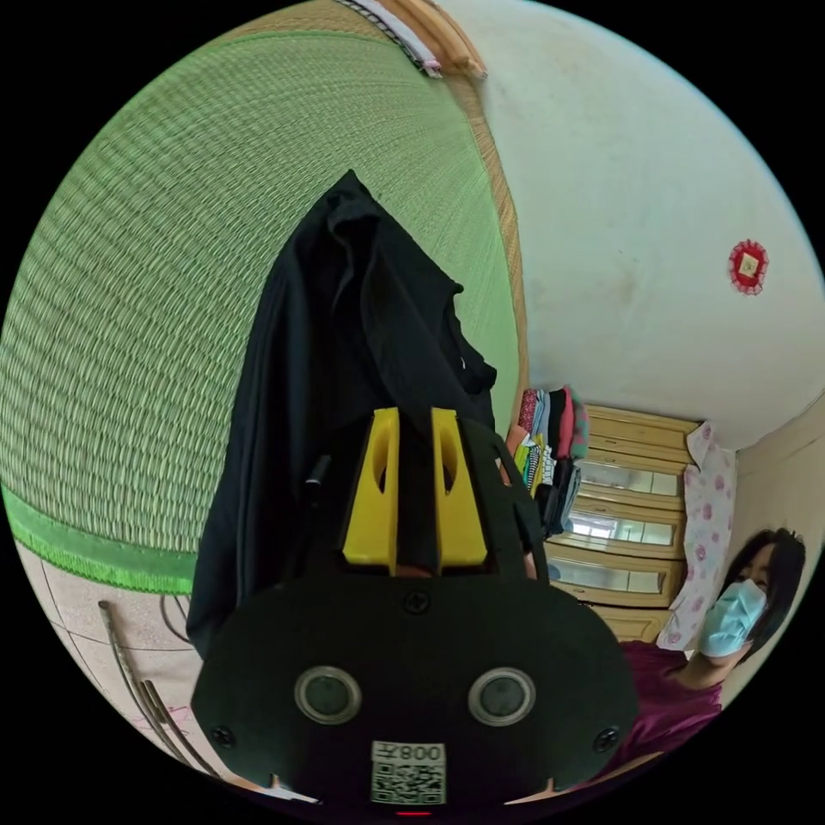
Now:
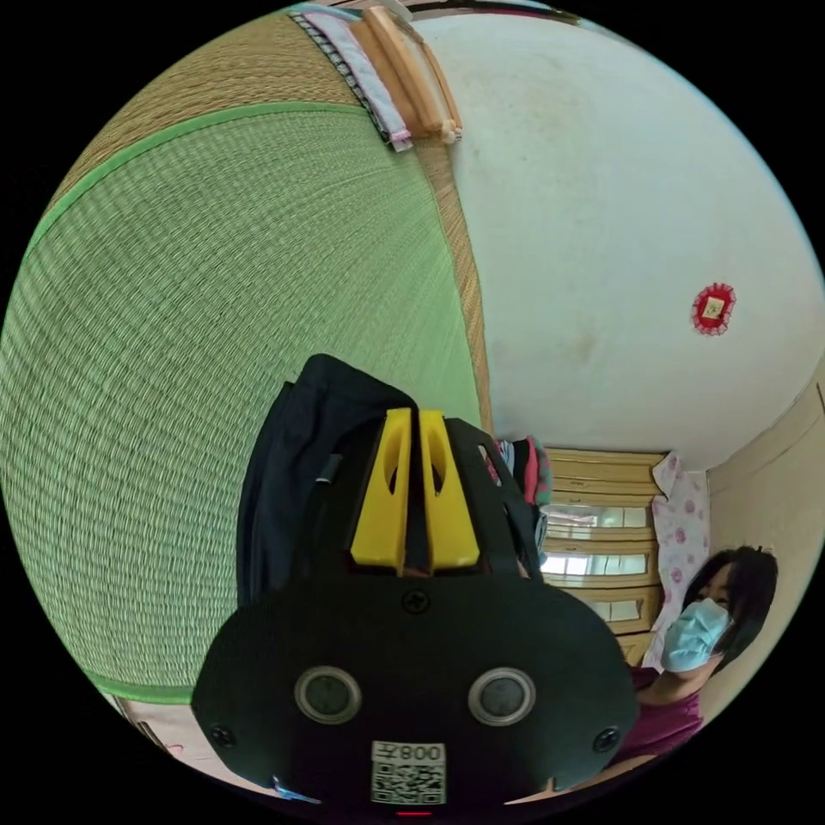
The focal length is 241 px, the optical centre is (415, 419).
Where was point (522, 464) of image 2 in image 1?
[557, 415]
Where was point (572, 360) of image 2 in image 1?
[612, 304]
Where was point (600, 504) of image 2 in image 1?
[632, 466]
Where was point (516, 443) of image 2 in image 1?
[552, 393]
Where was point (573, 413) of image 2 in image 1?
[611, 365]
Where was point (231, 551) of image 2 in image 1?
[244, 319]
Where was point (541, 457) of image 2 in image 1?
[578, 408]
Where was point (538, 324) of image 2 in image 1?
[577, 261]
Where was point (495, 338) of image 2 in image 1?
[533, 275]
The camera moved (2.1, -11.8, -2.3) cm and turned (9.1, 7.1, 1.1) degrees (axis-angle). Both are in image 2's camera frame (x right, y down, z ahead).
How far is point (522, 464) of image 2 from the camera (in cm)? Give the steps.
Same point in image 1: (557, 415)
Lens distortion: too large to triangulate
Depth by eye: about 145.3 cm
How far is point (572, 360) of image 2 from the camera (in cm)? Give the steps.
Same point in image 1: (612, 304)
Lens distortion: too large to triangulate
Depth by eye: about 103.4 cm
